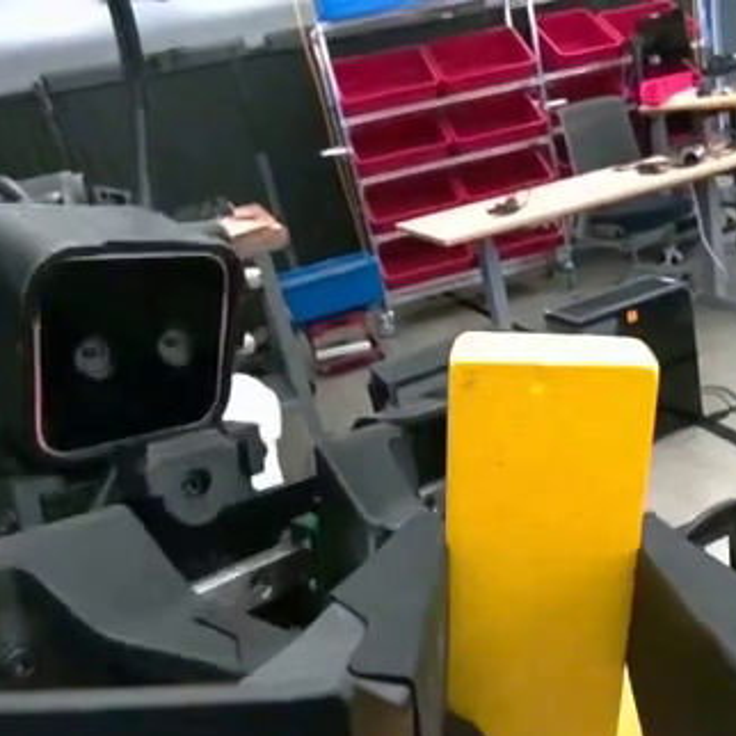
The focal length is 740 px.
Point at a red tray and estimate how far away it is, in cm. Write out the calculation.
Position in the image: (385, 81)
Edges: (340, 88), (431, 69)
Apparent size = sqrt((431 - 340)**2 + (88 - 69)**2) = 93 px
True size ~ 52.6 cm
Depth = focal length * true size / apparent size = 740 * 52.6 / 93 = 418.5 cm
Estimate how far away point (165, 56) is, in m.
3.916
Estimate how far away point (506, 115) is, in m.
4.274
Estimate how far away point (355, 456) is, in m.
0.168
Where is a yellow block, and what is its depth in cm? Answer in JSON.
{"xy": [552, 392], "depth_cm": 8.3}
